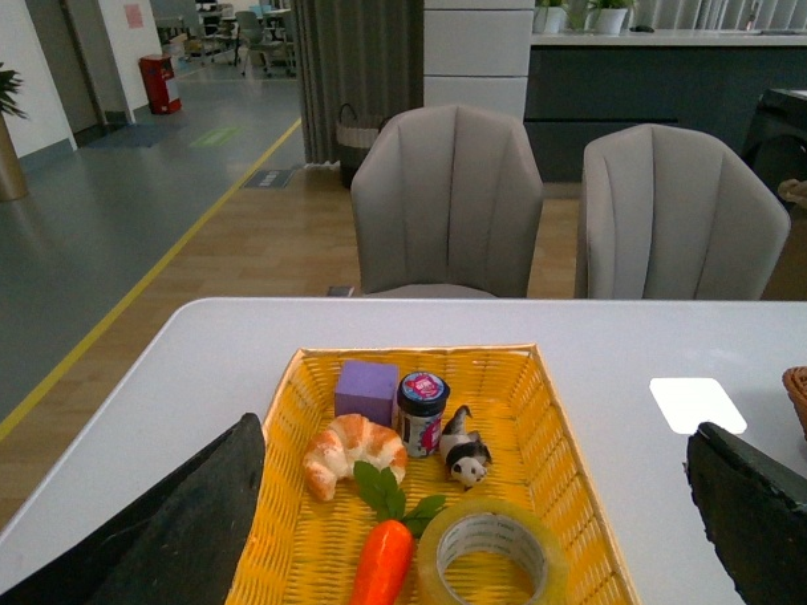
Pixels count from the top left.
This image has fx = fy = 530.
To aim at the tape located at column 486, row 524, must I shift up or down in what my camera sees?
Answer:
down
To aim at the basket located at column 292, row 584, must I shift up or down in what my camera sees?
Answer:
down
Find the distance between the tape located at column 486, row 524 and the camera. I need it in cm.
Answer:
41.8
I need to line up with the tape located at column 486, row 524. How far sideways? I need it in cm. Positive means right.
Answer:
+4.2
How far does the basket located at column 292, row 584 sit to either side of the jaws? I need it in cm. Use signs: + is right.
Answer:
-11.0
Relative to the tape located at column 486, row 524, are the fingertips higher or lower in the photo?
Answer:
higher
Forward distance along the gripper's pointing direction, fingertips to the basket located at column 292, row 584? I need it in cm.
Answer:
17.6
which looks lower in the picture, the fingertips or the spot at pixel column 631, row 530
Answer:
the spot at pixel column 631, row 530
